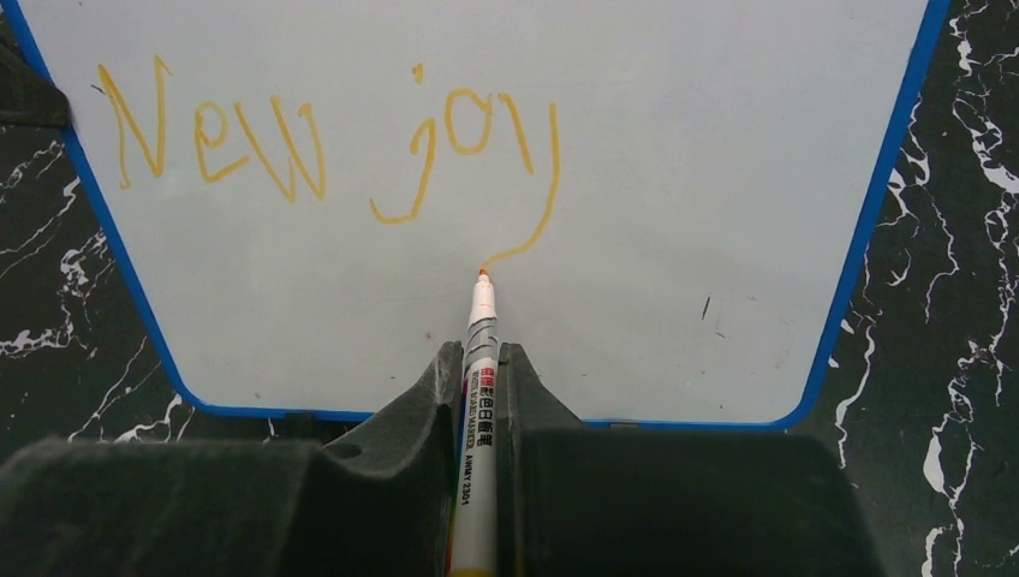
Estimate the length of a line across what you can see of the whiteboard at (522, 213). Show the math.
Physical size ≈ 29.0 cm
Endpoints: (97, 213), (875, 213)
Size in the image = 875 - 97 = 778 px
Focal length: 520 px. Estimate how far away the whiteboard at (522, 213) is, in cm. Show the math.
Depth = focal length × physical size / size in the image = 520 × 29.0 / 778 = 19.4 cm
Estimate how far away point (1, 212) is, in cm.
35.4
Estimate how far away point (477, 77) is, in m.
0.170
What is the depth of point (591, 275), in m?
0.202
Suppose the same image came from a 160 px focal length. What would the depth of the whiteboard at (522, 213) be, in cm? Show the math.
Depth = focal length × physical size / size in the image = 160 × 29.0 / 778 = 6.0 cm
